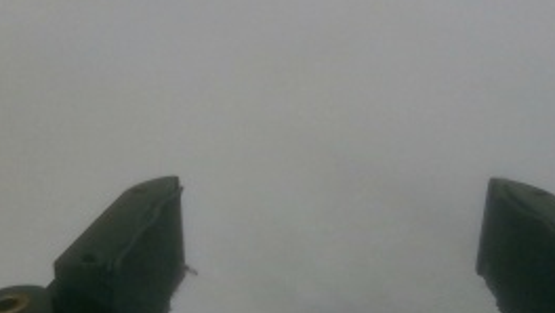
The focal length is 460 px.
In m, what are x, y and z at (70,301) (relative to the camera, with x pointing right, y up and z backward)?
(-0.030, -0.021, -0.066)

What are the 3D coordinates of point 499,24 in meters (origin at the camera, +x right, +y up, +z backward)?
(0.115, 0.069, -0.236)

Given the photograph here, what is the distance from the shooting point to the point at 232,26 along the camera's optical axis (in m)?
0.254

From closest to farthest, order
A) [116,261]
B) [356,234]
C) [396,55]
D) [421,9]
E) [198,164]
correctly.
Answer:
[116,261] < [356,234] < [198,164] < [396,55] < [421,9]

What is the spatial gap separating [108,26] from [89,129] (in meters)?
0.085

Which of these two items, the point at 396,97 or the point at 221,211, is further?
the point at 396,97

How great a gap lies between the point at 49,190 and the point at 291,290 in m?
0.109

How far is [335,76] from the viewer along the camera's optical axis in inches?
8.63

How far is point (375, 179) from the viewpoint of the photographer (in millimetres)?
176

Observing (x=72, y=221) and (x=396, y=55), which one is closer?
(x=72, y=221)

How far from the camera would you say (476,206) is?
6.45 inches

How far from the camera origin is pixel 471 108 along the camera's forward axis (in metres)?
0.197

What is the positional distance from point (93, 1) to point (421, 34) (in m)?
0.196

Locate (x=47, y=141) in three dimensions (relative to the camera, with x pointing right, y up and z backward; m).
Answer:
(-0.102, 0.006, -0.206)

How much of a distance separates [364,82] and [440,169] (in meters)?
0.059

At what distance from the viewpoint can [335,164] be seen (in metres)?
0.182

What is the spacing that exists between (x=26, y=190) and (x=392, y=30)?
18.8 centimetres

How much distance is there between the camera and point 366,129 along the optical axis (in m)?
0.194

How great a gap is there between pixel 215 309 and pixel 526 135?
0.461 ft

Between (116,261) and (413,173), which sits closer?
(116,261)

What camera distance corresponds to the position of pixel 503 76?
0.686 feet

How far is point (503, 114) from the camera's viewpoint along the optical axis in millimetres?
193

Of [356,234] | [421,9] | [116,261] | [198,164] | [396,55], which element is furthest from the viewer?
[421,9]
